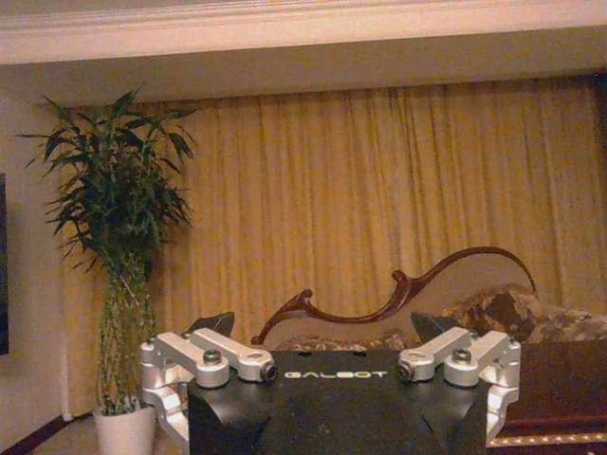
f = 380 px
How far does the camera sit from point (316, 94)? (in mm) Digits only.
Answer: 2875
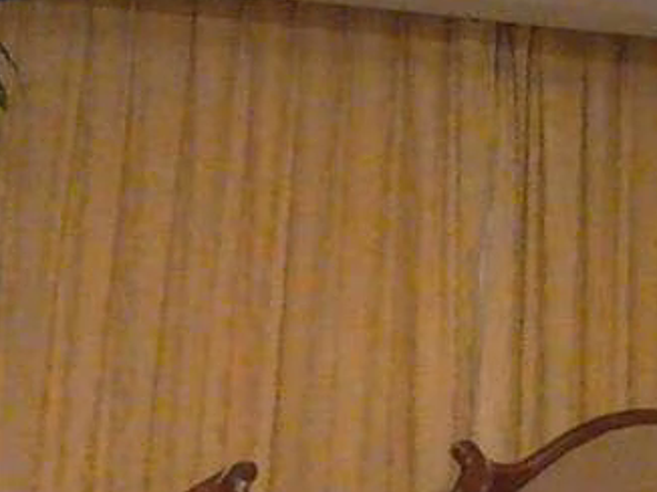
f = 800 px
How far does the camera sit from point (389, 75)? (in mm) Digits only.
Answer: 2695
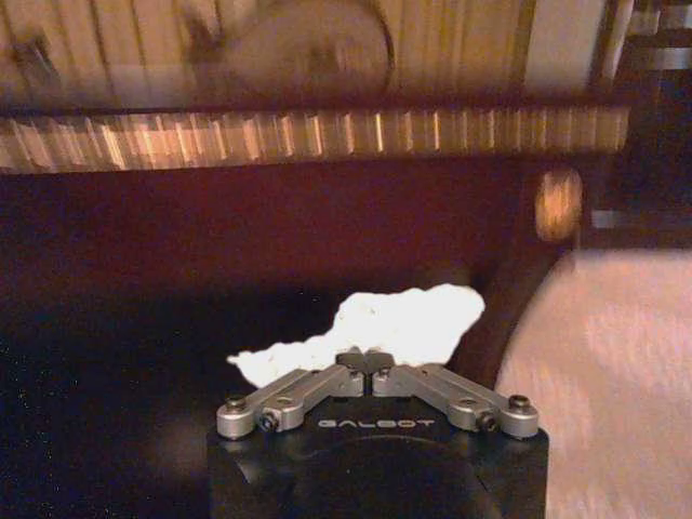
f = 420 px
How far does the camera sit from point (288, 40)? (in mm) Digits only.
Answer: 1652
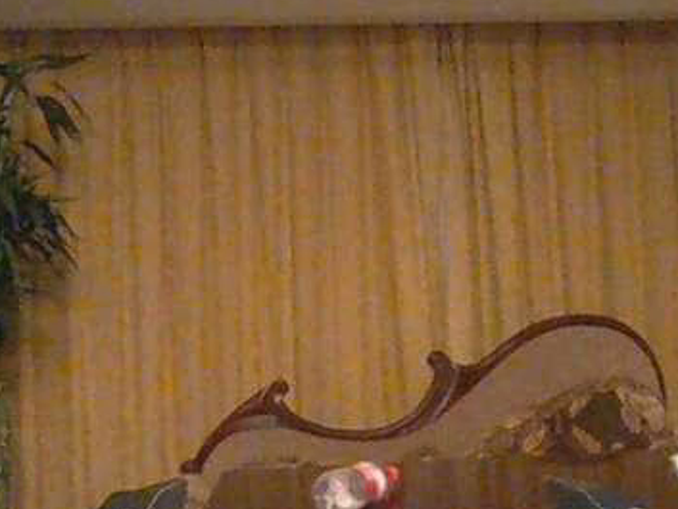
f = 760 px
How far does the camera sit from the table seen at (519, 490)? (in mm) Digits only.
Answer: 1152
